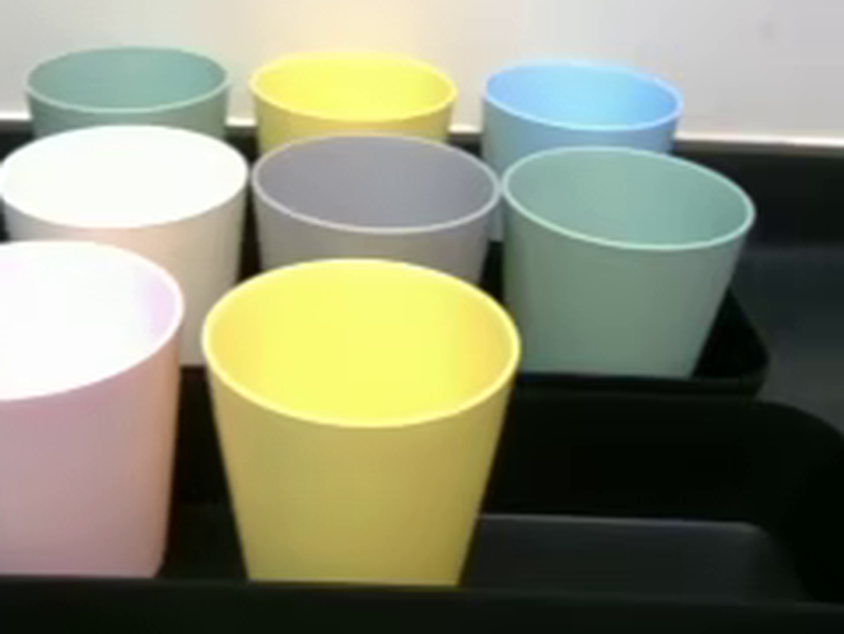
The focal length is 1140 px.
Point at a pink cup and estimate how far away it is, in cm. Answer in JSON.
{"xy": [19, 338], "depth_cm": 30.2}
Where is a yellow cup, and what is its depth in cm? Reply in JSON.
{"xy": [358, 345], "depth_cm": 30.2}
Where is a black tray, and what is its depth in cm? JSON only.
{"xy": [618, 537], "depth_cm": 34.8}
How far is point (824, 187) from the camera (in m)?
0.499
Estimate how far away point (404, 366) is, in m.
0.302
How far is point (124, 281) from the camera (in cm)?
29.6
